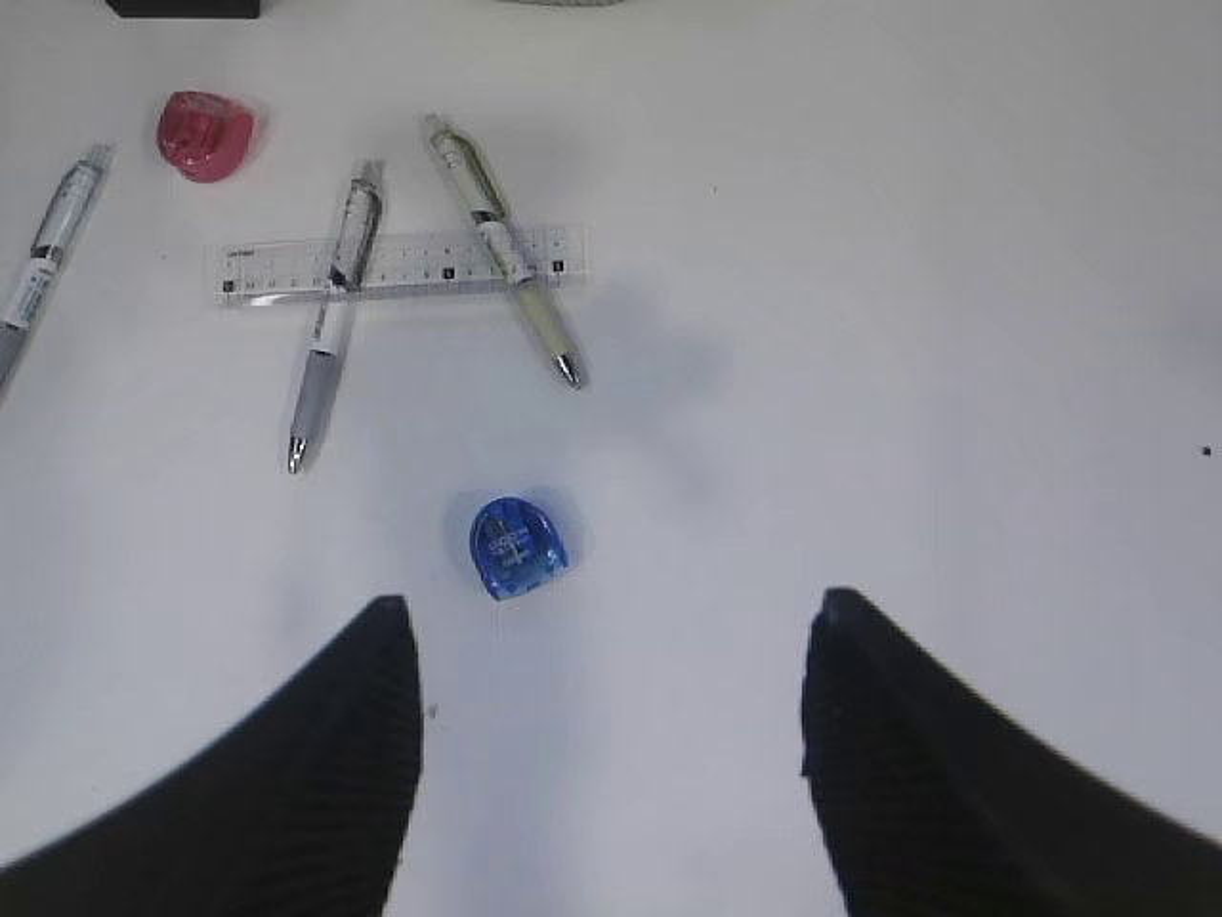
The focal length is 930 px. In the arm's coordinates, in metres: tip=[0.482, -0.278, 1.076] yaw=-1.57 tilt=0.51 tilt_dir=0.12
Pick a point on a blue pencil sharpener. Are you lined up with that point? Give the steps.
Blue pencil sharpener: at (520, 553)
Going straight down, the gripper lands at: (635, 532)
Error right in the image ≈ -0.049 m
Error up in the image ≈ -0.007 m
Image right, in the arm's axes = (cos(yaw), sin(yaw)) = (cos(-1.57), sin(-1.57)) = (0.001, -1.000)
Image up, in the arm's axes = (-sin(yaw), cos(yaw)) = (1.000, 0.001)
Move = error right × image right + error up × image up = -0.049 × (0.001, -1.000) + (-0.007) × (1.000, 0.001) = (-0.007, 0.049) m
Target = tip + move = (0.482, -0.278) + (-0.007, 0.049) = (0.475, -0.229) m
Distance to move = √((-0.007)² + 0.049²) = 0.049 m
Lined up (within 0.02 m)? 0.049 ≥ 0.02, so no
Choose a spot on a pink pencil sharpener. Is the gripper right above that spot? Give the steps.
Pink pencil sharpener: at (205, 128)
Going straight down, the gripper lands at: (635, 532)
Error right in the image ≈ -0.196 m
Error up in the image ≈ 0.186 m
Image right, in the arm's axes = (cos(yaw), sin(yaw)) = (cos(-1.57), sin(-1.57)) = (0.001, -1.000)
Image up, in the arm's axes = (-sin(yaw), cos(yaw)) = (1.000, 0.001)
Move = error right × image right + error up × image up = -0.196 × (0.001, -1.000) + 0.186 × (1.000, 0.001) = (0.186, 0.196) m
Target = tip + move = (0.482, -0.278) + (0.186, 0.196) = (0.668, -0.082) m
Distance to move = √(0.186² + 0.196²) = 0.270 m
Lined up (within 0.02 m)? 0.270 ≥ 0.02, so no
